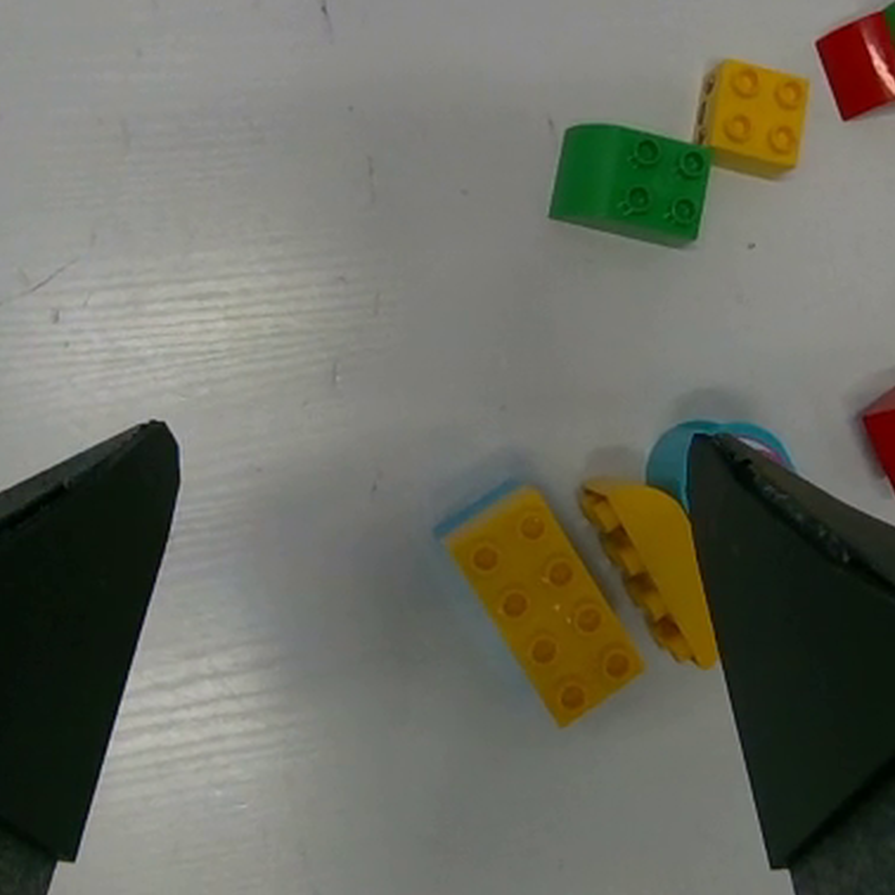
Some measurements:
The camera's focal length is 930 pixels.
Q1. Tell me if the yellow brick @ 512,552 is wider than 2 cm. Format: JSON
A1. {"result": true}

Q2. camera to the yellow lego @ 749,126 distance pls
(in centimetres) Roughly is fine. Format: JSON
A2. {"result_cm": 31}

Q3. Let's figure out how wide the green brick @ 635,185 is. (in centimetres) Roughly is fine. Format: JSON
A3. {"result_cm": 3}

Q4. From the image, estimate how long the yellow brick @ 512,552 really is. (in centimetres) Roughly is fine. Format: JSON
A4. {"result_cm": 7}

Q5. Determine whether the yellow lego @ 749,126 is wider than 8 cm. Format: JSON
A5. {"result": false}

Q6. Report the point-to-point distance between the yellow brick @ 512,552 and the yellow lego @ 749,126. (in centimetres) Roughly is fine. Format: JSON
A6. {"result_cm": 16}

